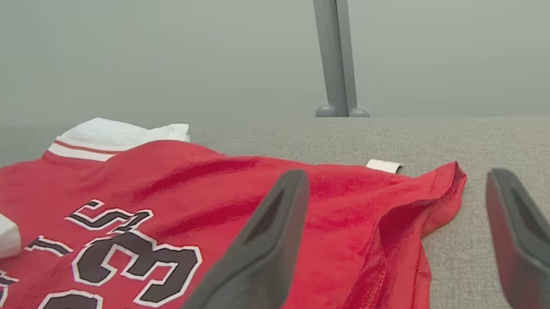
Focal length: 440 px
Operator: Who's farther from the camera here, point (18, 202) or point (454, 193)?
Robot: point (18, 202)
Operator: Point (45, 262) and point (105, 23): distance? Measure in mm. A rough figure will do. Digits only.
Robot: 659
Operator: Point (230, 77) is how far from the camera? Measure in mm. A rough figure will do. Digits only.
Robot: 869
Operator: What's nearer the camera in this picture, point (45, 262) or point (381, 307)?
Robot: point (381, 307)
